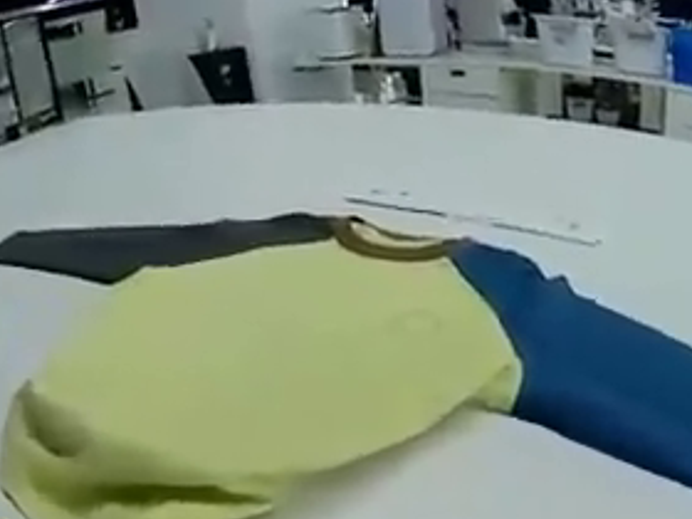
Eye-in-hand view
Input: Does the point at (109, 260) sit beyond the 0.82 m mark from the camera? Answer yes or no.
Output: no
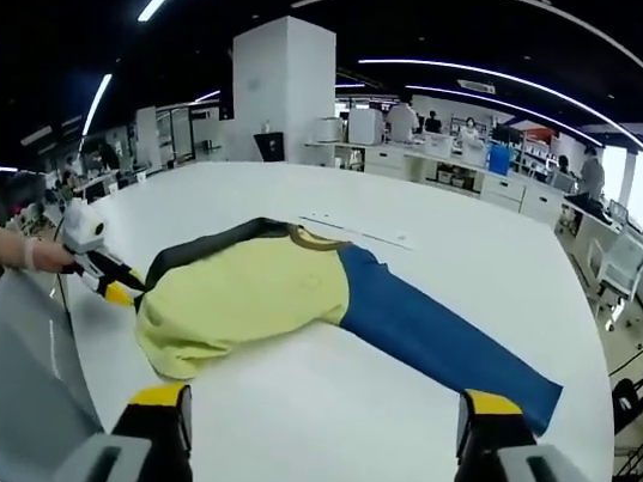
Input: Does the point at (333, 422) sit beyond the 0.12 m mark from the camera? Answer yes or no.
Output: yes
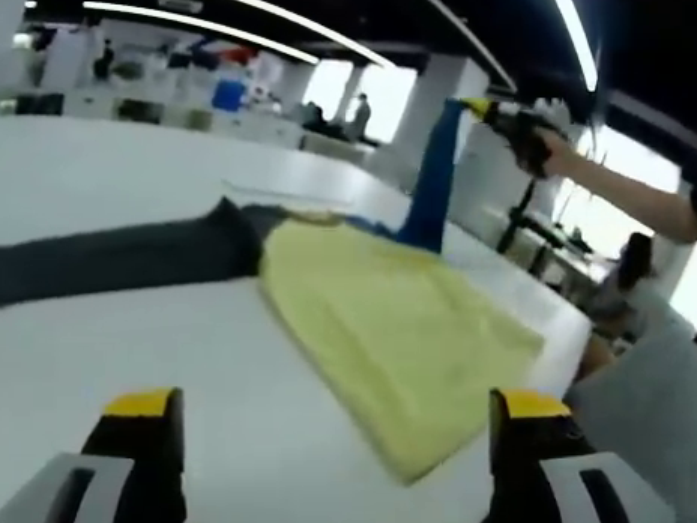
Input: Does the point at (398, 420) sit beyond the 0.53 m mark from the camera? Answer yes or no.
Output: no
